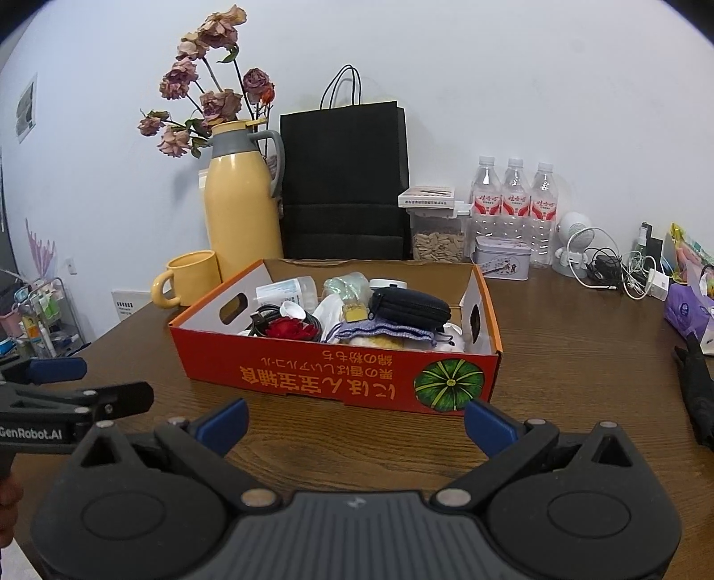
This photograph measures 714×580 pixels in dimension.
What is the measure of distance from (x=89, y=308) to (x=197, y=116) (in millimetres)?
1160

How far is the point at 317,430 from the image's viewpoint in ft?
0.91

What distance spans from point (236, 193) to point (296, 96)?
325 mm

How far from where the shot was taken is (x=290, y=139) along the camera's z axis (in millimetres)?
592

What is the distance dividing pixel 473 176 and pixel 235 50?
0.53 meters

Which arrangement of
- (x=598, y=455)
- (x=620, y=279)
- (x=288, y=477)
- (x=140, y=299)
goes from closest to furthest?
(x=598, y=455)
(x=288, y=477)
(x=620, y=279)
(x=140, y=299)

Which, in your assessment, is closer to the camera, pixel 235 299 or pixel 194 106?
pixel 235 299

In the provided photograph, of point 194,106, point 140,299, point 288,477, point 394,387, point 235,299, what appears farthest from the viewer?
point 140,299

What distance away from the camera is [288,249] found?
0.69 m

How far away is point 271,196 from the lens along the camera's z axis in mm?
543

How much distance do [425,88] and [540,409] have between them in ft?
2.08

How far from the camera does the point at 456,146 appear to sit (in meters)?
0.60

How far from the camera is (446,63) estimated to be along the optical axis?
0.51 meters

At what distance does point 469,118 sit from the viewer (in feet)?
1.84

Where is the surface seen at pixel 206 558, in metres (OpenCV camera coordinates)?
(-0.023, 0.036, 0.037)

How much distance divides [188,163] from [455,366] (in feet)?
2.97

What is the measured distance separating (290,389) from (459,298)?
0.28 metres

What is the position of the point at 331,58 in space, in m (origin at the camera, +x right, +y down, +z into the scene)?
(-0.059, -0.585, 0.563)

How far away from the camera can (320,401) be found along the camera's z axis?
308mm

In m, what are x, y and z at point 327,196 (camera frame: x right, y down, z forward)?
(-0.060, -0.248, 0.621)

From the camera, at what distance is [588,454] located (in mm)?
63

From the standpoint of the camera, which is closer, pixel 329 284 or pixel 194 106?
pixel 329 284

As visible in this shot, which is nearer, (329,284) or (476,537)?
(476,537)
